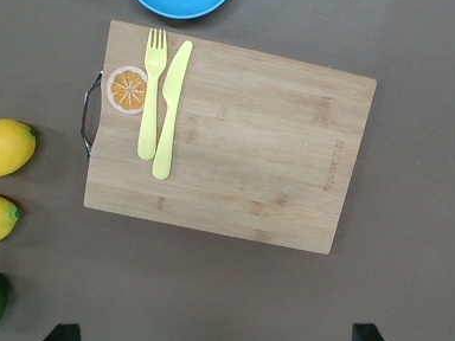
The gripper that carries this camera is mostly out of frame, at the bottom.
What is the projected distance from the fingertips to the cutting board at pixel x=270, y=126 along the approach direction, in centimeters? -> 41.6 centimeters
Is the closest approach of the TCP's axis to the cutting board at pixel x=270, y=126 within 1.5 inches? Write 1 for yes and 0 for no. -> 0
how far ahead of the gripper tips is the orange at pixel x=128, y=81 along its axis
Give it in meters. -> 0.398 meters
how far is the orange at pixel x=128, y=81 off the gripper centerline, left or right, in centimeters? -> Left 13.2 centimeters
